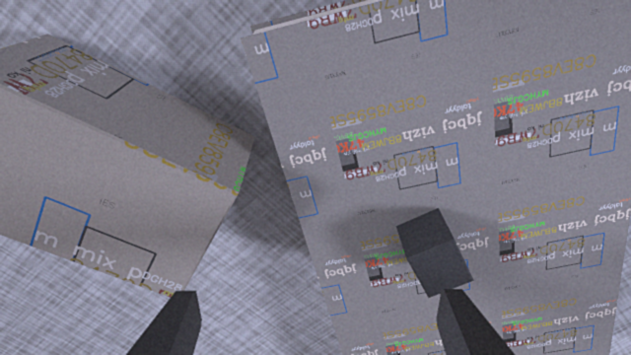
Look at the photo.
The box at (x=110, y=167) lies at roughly 0.14 m from the camera.
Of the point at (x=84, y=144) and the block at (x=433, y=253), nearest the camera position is the point at (x=84, y=144).
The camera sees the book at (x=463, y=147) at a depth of 0.16 m.
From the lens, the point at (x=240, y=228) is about 0.21 m away.
